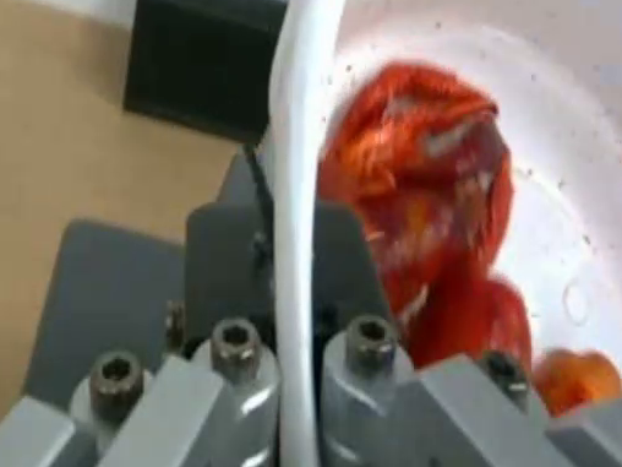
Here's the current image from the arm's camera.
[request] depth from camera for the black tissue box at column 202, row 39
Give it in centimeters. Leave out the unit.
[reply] 47.9
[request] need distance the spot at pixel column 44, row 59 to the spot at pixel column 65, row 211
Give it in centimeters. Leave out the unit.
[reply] 16.7
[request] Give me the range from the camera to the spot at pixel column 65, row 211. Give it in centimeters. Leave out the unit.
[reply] 41.0
